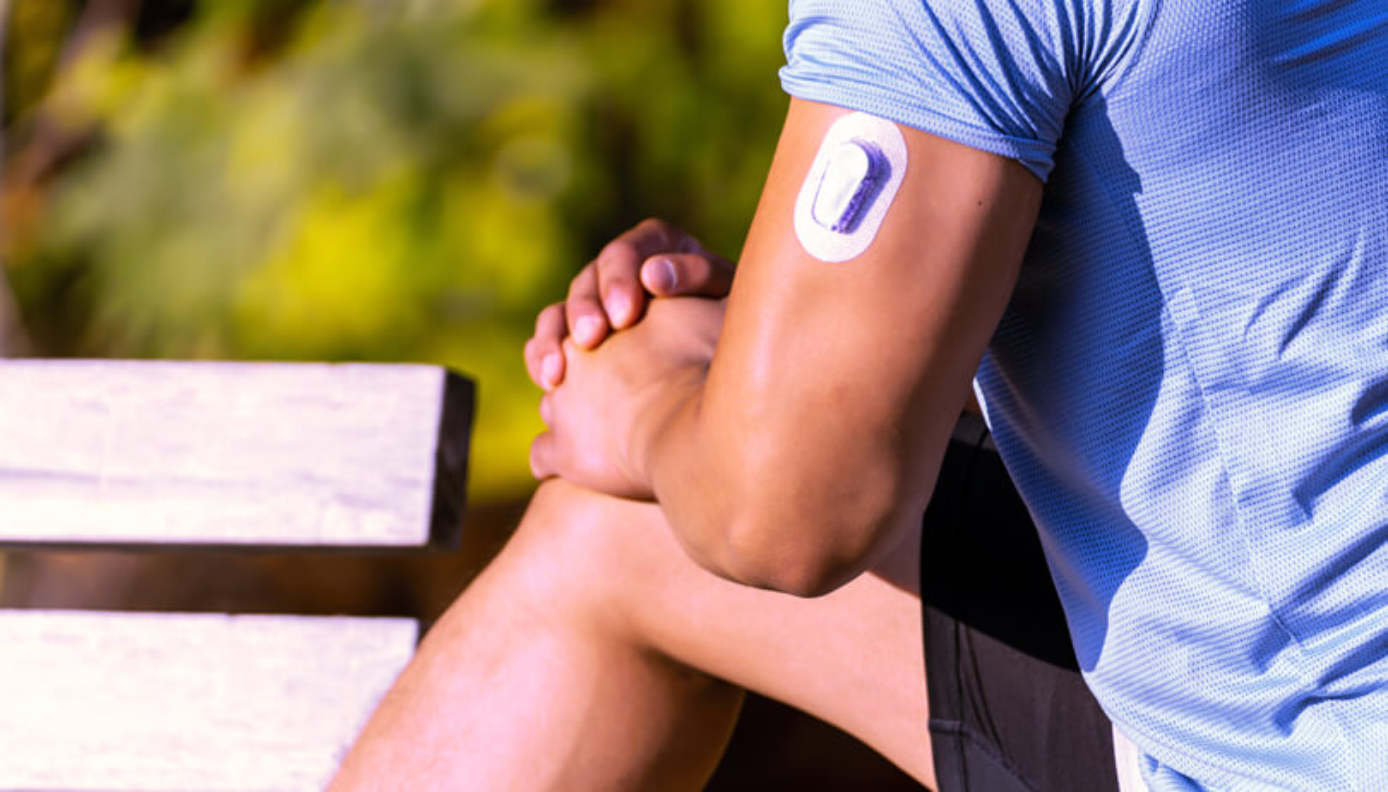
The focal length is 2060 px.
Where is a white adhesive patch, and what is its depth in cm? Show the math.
Pixel: (850, 186)
Opposite edges: (819, 259), (879, 119)
Size in the image = √((879 − 819)² + (259 − 119)²) = 152 px
True size ≈ 6.0 cm
Depth = focal length × true size / size in the image = 2060 × 6.0 / 152 = 81.3 cm
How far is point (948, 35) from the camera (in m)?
0.790
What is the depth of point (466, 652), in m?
1.186
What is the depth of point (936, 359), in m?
0.827
